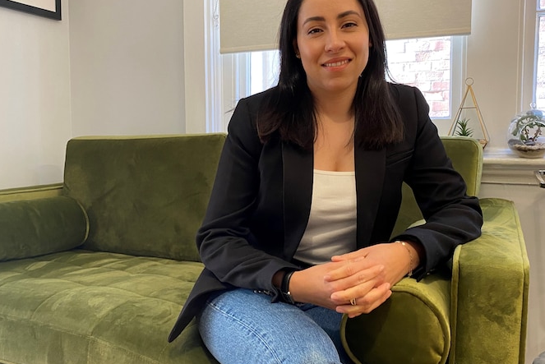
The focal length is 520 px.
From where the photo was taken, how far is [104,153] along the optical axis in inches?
80.2

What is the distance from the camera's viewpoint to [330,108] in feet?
4.00

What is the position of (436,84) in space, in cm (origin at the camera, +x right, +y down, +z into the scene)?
(62, -37, 199)

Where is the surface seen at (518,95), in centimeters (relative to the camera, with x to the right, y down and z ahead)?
(86, -30, 184)

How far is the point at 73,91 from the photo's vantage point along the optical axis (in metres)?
2.66

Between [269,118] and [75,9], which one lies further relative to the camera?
[75,9]

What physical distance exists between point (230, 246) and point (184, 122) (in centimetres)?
142

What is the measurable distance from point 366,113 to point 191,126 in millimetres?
1291

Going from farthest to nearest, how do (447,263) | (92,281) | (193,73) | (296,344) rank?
(193,73)
(92,281)
(447,263)
(296,344)

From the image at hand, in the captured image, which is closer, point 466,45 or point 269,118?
point 269,118

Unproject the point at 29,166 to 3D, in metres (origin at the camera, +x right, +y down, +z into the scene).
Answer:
(-1.15, -0.07, 2.42)

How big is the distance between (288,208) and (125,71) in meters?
1.69

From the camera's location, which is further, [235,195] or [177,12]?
[177,12]

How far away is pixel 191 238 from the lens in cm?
183

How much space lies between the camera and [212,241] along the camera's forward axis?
1091mm

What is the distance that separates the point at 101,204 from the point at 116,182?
106 mm

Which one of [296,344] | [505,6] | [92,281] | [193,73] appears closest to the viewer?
[296,344]

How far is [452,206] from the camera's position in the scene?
3.79 ft

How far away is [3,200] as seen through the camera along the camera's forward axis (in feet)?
6.22

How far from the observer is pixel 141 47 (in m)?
2.46

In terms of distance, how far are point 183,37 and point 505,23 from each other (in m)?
1.31

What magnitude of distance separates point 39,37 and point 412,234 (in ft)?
7.09

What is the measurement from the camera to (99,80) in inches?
102
